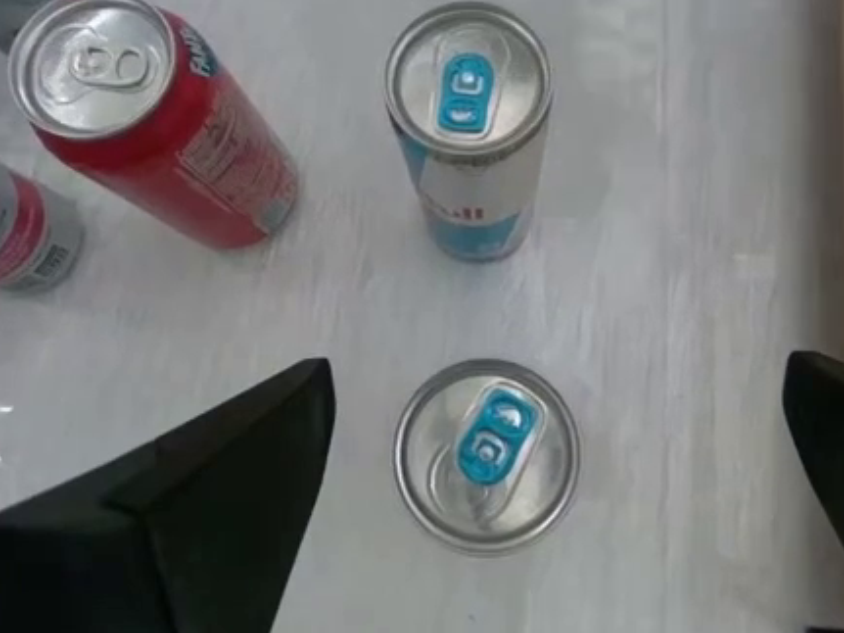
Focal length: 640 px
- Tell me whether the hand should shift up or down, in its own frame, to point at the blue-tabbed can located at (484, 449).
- down
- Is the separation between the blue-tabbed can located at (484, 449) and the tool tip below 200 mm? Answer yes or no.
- yes
